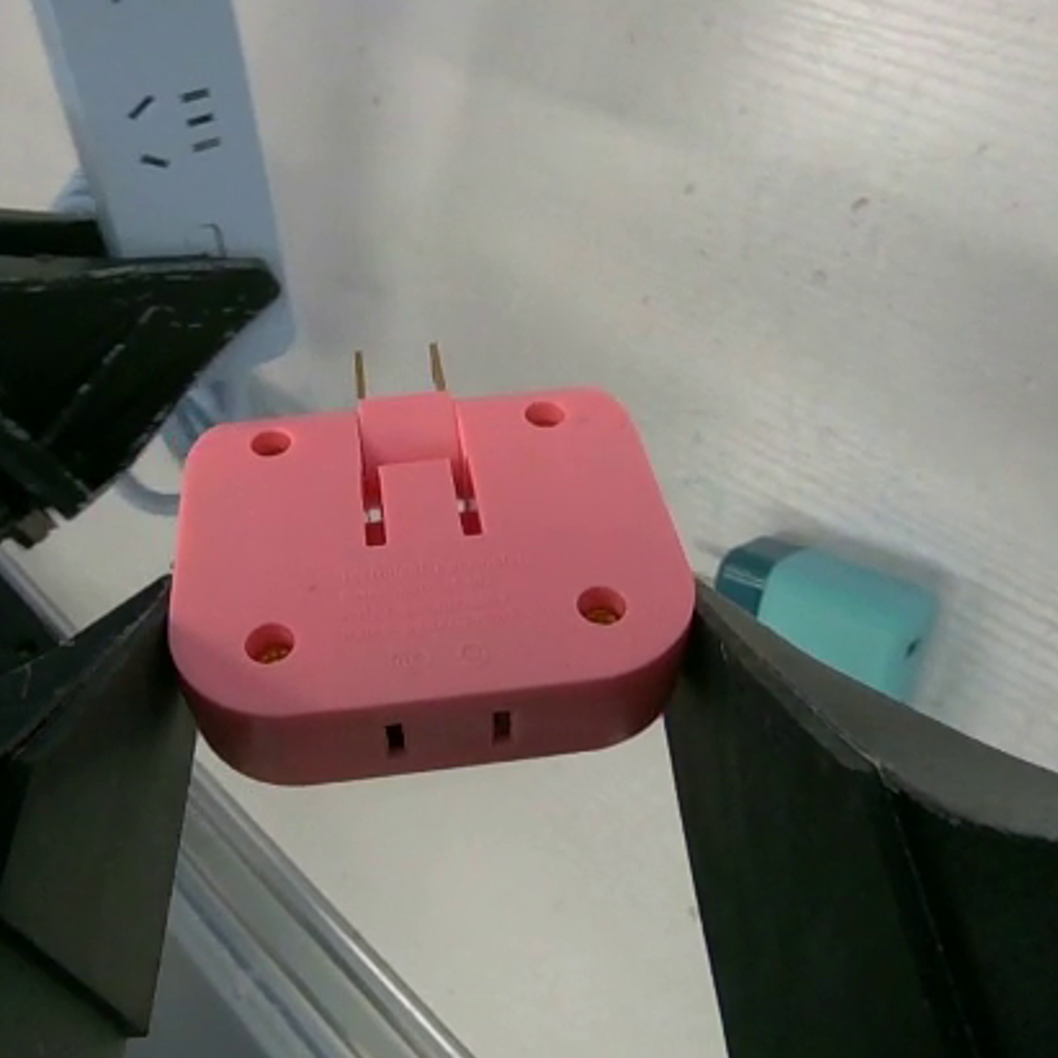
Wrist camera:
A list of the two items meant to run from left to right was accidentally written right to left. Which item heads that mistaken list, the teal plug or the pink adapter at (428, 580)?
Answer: The teal plug
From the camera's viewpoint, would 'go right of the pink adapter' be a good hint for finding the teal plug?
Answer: Yes
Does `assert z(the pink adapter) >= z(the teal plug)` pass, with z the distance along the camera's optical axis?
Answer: No
